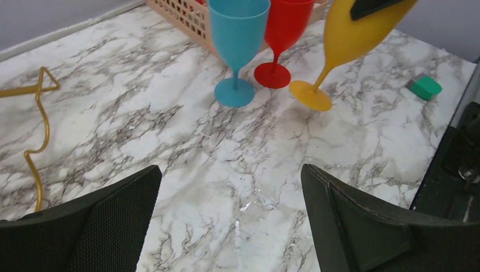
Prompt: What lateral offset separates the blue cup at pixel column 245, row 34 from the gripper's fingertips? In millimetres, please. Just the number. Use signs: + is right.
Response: +14

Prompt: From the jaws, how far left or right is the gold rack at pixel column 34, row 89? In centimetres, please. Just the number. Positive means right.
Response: -30.7

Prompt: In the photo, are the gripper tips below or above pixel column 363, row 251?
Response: above

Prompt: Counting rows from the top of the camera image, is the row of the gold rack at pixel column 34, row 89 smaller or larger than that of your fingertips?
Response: smaller

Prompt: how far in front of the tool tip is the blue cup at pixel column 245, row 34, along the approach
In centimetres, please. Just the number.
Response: 22.8

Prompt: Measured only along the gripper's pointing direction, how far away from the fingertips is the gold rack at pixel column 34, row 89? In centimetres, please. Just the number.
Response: 21.6

